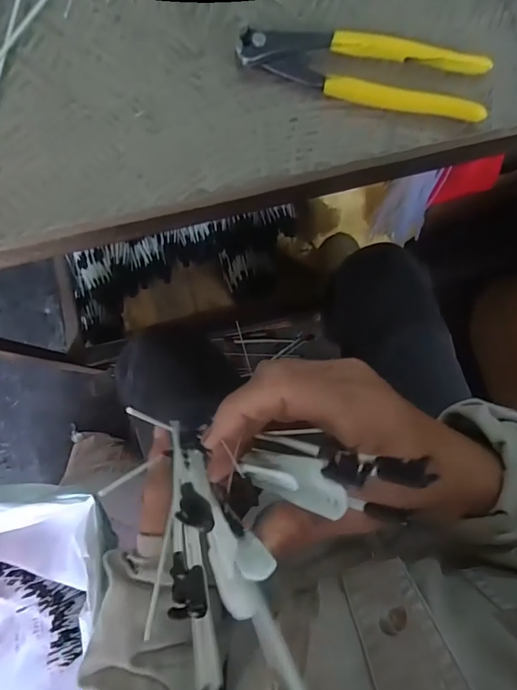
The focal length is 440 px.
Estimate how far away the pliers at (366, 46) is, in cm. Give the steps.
Edge pixels: (238, 39), (486, 73)
Actual span across the view ≈ 16.5 cm
Apparent span = √((486 − 238)² + (73 − 39)²) = 250 px
Distance from the camera = focal length × actual span / apparent span = 440 × 16.5 / 250 = 29.0 cm
